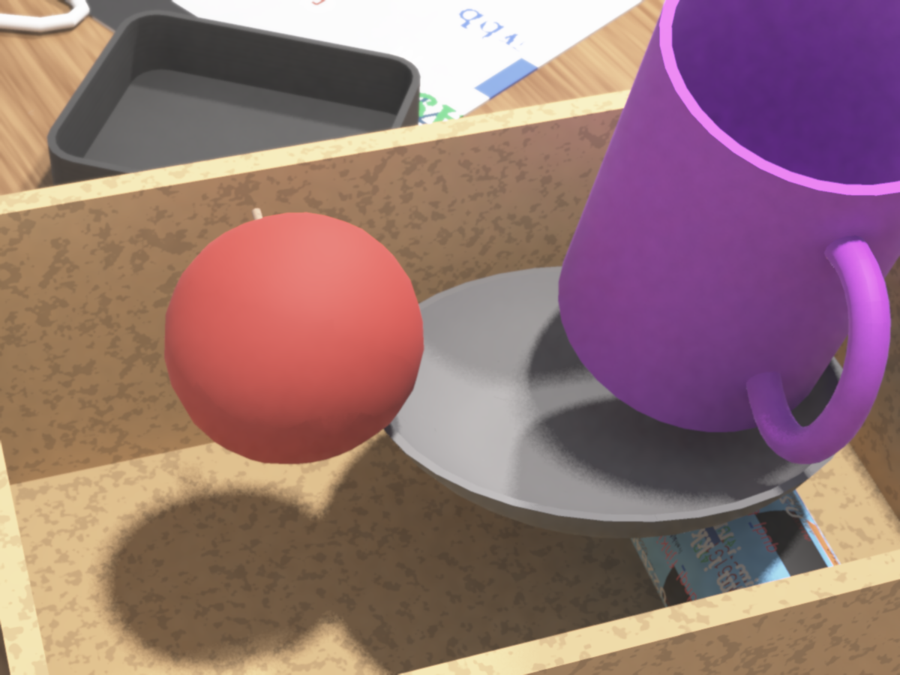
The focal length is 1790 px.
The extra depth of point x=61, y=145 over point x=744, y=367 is 20.1 cm.
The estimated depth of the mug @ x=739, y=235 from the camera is 44.5 cm.
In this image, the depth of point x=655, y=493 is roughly 51.8 cm.
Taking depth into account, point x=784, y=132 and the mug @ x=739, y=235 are 9.1 cm apart.
